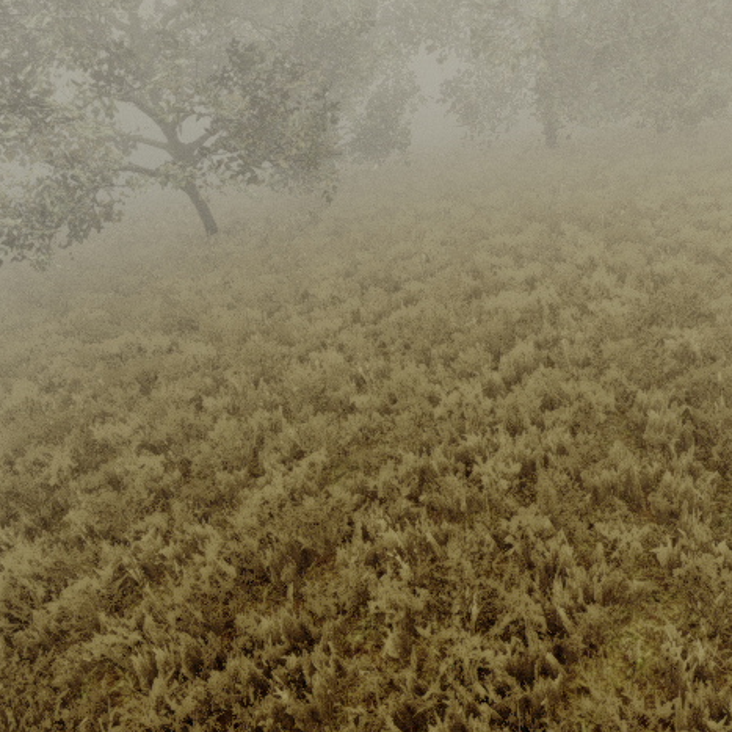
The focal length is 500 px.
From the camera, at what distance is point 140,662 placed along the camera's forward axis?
400 cm

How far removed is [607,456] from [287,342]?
5.56 m

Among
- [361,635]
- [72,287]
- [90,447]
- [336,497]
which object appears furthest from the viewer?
[72,287]

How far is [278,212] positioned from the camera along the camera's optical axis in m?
20.2

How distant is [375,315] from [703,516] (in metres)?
6.07

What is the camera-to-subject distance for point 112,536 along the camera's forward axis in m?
5.81

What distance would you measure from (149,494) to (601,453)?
4.89m

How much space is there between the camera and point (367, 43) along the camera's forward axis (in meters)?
19.7

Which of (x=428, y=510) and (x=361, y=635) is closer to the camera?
(x=361, y=635)

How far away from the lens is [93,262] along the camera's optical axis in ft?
62.5

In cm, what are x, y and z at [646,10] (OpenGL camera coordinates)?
(806, 1025, -1281)

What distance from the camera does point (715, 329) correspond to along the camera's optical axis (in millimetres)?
5427

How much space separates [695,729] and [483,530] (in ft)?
6.69

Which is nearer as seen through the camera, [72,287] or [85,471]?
[85,471]

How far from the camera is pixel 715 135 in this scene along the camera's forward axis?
15.4m

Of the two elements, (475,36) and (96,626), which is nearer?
(96,626)

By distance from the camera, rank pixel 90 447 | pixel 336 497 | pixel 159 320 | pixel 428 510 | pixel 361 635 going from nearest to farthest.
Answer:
1. pixel 361 635
2. pixel 336 497
3. pixel 428 510
4. pixel 90 447
5. pixel 159 320

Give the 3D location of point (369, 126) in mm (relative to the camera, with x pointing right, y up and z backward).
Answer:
(176, 10239, -20626)

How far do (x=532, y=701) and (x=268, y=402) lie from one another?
192 inches

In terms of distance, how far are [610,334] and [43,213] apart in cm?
1299

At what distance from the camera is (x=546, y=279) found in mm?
7903

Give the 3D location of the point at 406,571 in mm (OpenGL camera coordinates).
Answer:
(334, -1551, -3975)

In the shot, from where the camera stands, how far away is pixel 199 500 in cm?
554
